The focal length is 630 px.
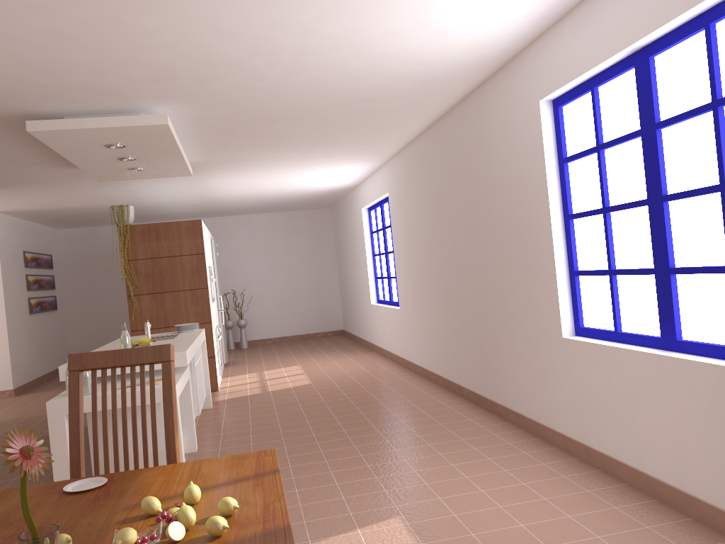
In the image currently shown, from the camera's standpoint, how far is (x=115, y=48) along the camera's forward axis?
324 cm

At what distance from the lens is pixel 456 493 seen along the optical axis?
3.35 meters

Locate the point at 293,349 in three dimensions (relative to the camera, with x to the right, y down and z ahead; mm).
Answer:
(-1172, 1316, 10660)

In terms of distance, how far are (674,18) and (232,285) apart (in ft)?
33.3

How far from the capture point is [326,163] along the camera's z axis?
7.29m

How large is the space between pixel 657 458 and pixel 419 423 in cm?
215

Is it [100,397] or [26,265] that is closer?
[100,397]

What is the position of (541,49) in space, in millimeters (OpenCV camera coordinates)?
(1053, -1308, 3699)

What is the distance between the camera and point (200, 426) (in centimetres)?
553

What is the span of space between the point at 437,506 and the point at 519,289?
1.70 metres

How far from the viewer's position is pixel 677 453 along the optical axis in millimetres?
2851

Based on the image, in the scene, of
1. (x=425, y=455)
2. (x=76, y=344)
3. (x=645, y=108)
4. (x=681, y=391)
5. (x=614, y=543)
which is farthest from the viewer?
(x=76, y=344)

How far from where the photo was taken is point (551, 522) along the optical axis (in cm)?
287

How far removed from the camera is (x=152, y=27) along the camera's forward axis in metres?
3.02

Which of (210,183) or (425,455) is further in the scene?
(210,183)

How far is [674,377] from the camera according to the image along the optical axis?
9.26ft

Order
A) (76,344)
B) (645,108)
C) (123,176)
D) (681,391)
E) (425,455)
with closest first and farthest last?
(681,391), (645,108), (425,455), (123,176), (76,344)

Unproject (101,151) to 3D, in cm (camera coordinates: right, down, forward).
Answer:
(-204, -94, 491)

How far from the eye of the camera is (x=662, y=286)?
2971 millimetres

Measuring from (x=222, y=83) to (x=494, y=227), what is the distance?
215 cm

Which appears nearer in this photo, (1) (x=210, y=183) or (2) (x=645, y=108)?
(2) (x=645, y=108)

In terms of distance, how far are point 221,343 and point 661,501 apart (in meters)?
7.16

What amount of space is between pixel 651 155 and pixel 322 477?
8.42 ft
